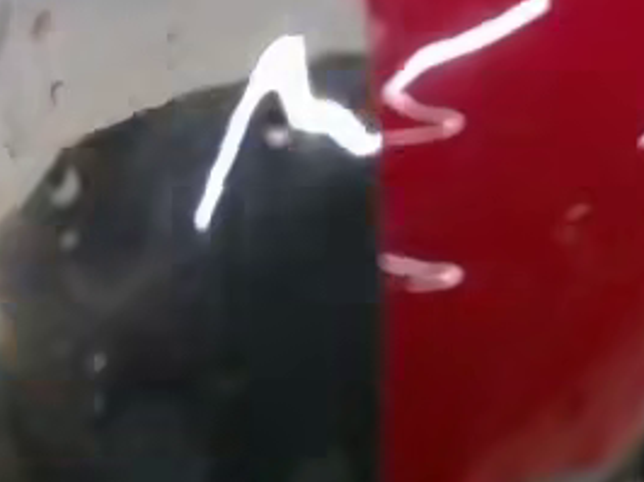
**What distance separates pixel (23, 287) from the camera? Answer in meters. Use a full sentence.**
The distance from the camera to pixel (23, 287) is 0.124 m.

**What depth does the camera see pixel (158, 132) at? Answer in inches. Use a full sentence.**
Pixel (158, 132) is at a depth of 5.5 in.

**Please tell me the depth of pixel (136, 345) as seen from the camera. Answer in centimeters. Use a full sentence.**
The distance between the lens and pixel (136, 345) is 11.4 cm.

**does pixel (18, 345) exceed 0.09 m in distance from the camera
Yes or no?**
Yes.

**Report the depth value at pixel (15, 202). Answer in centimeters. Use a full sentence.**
In this image, the depth of pixel (15, 202) is roughly 13.5 cm.

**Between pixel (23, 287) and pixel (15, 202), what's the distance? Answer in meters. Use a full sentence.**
The straight-line distance between pixel (23, 287) and pixel (15, 202) is 0.017 m.

